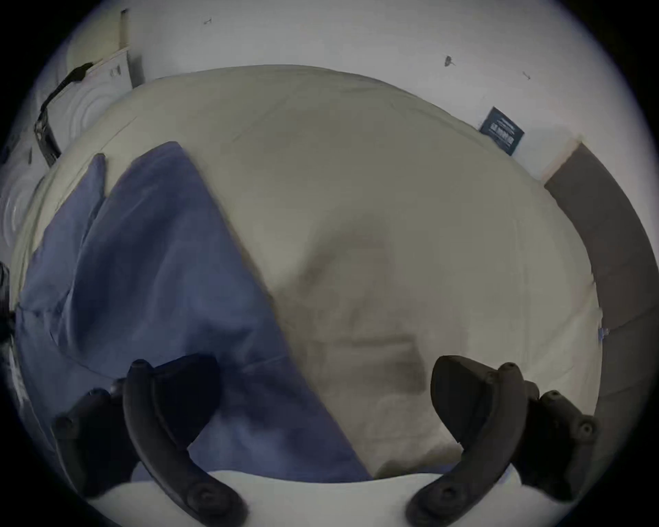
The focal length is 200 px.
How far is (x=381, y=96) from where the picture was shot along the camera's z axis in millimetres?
280

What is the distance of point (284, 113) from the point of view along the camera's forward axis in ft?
0.558

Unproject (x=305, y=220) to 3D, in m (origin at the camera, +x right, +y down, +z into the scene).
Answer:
(-0.014, -0.026, 0.116)

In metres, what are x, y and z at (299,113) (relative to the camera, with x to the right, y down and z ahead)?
(-0.034, -0.169, 0.175)

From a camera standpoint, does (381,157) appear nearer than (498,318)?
No

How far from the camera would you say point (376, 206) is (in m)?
0.127

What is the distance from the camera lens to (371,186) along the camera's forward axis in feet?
0.441

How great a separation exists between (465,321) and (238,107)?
31.1 cm

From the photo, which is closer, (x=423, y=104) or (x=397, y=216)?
(x=397, y=216)

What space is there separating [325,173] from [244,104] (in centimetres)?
17.3

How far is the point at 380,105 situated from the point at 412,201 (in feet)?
0.782

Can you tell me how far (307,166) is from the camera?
0.133 metres

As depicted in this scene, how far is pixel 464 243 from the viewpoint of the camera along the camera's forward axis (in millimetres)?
129

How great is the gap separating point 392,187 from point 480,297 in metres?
0.105

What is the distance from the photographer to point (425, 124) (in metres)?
0.244

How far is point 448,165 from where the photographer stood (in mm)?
182

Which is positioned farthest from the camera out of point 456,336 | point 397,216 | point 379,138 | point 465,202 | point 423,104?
point 423,104

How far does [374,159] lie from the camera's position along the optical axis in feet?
0.497

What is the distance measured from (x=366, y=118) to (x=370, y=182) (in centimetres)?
13.3

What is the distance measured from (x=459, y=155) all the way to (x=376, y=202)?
20.8cm

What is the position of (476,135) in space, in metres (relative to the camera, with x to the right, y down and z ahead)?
(0.400, -0.349, 0.351)

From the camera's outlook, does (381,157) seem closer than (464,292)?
No

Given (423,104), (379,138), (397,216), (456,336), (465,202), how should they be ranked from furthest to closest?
(423,104)
(379,138)
(465,202)
(397,216)
(456,336)
